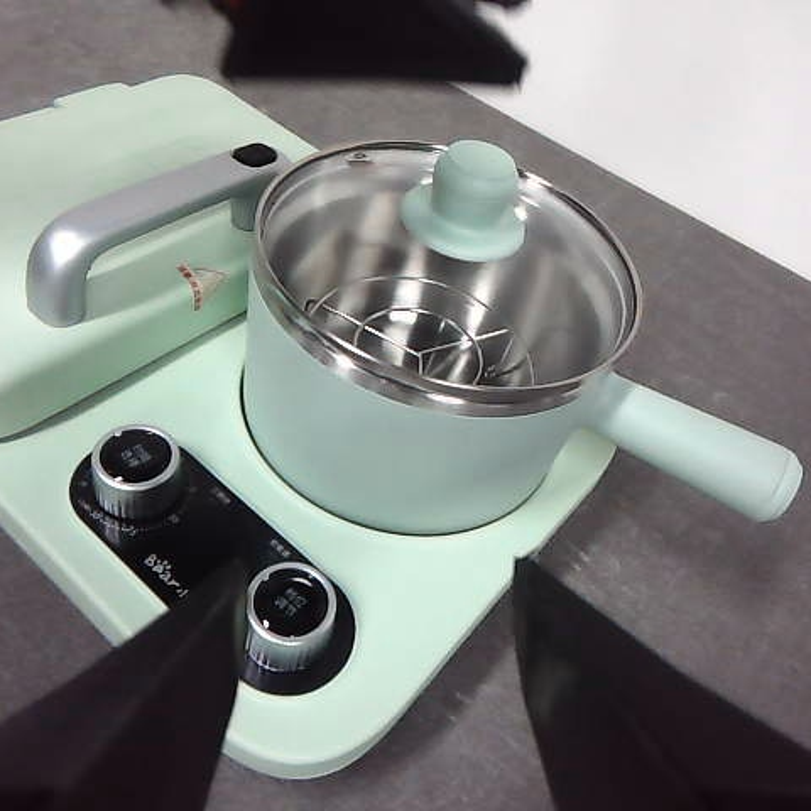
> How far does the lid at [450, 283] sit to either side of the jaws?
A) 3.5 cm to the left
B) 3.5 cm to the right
B) 3.5 cm to the right
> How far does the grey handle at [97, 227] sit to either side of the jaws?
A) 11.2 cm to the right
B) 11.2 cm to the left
B) 11.2 cm to the left
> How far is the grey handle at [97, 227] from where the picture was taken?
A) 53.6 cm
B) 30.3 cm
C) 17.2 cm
B) 30.3 cm
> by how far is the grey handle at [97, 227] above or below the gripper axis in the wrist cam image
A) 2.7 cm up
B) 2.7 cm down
A) 2.7 cm up
